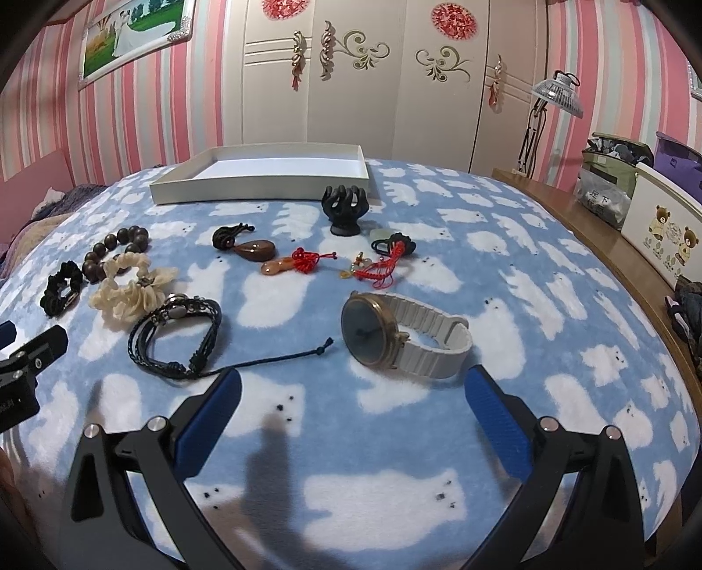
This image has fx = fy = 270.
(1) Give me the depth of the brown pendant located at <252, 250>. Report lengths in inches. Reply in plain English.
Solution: From the lens, the brown pendant located at <252, 250> is about 8.9 inches away.
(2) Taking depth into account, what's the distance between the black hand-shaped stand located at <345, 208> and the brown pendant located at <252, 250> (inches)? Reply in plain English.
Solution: The brown pendant located at <252, 250> lies at a distance from the black hand-shaped stand located at <345, 208> of about 4.0 inches.
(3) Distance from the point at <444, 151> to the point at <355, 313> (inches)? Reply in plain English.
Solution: A string stretched from the point at <355, 313> to the point at <444, 151> would measure 50.2 inches.
